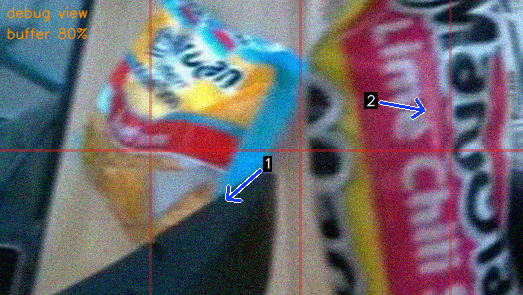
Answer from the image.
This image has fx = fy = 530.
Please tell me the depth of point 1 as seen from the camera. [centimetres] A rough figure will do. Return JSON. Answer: {"answer_cm": 9}
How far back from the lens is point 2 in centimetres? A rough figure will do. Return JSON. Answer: {"answer_cm": 8}
